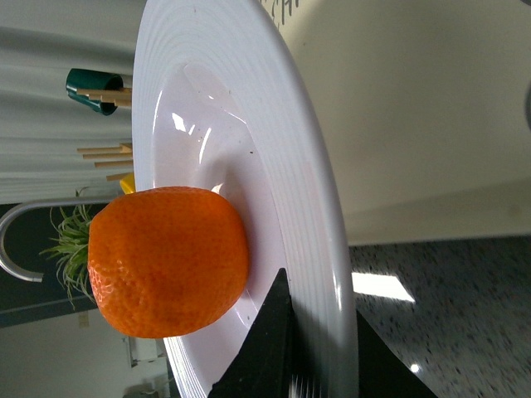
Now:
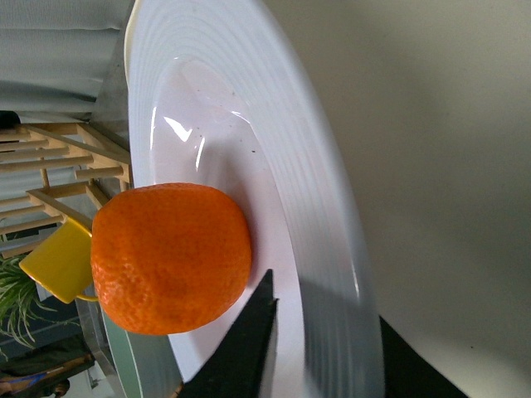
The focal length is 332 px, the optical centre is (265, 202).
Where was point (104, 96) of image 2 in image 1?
hidden
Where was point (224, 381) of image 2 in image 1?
on the gripper
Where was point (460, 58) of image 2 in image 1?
out of view
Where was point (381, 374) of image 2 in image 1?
on the gripper
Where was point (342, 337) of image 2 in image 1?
on the gripper
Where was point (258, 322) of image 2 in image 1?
on the gripper
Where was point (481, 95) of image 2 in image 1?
out of view
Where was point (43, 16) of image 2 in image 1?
out of view
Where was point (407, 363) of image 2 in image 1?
on the gripper
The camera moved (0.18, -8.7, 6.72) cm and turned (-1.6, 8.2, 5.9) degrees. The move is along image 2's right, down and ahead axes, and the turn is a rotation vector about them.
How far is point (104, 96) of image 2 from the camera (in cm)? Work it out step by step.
In image 1: hidden, so can't triangulate
Depth by eye ≈ 40.6 cm
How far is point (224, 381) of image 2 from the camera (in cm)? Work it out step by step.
In image 1: it moves with the camera, so can't triangulate
Depth by eye ≈ 6.0 cm
